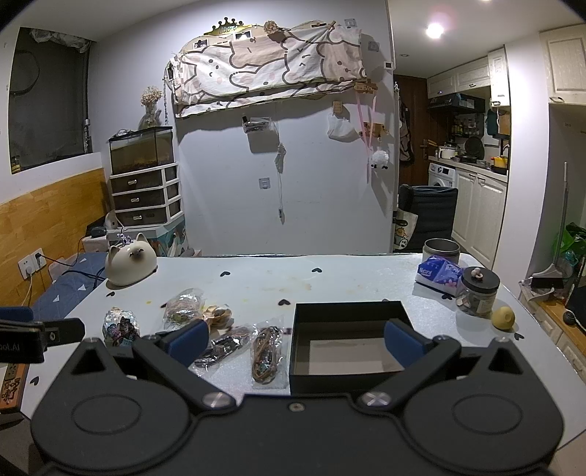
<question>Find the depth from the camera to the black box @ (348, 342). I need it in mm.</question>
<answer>493 mm</answer>
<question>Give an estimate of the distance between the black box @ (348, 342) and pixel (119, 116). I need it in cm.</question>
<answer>168.1 cm</answer>
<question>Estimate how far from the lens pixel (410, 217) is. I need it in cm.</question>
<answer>145.5 cm</answer>
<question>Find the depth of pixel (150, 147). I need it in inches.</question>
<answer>44.2 in</answer>
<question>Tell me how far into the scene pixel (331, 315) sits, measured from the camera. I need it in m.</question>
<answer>0.509 m</answer>
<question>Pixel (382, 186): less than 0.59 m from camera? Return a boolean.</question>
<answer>false</answer>
